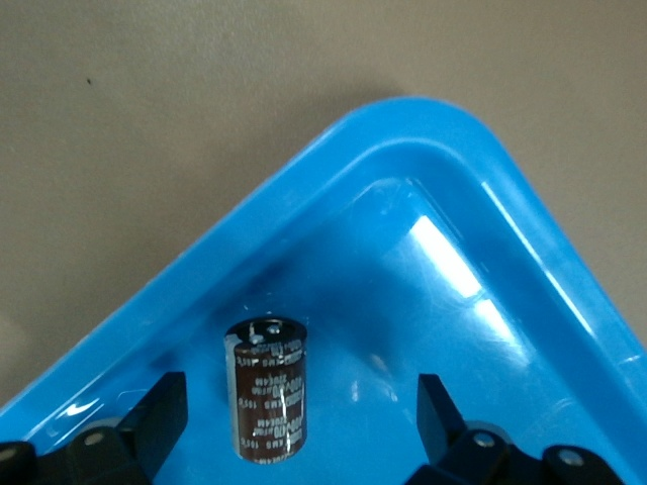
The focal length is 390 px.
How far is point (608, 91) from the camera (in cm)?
14.1
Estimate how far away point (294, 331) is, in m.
0.14
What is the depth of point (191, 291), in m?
0.12
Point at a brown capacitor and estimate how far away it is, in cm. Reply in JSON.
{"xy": [266, 390], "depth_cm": 13.4}
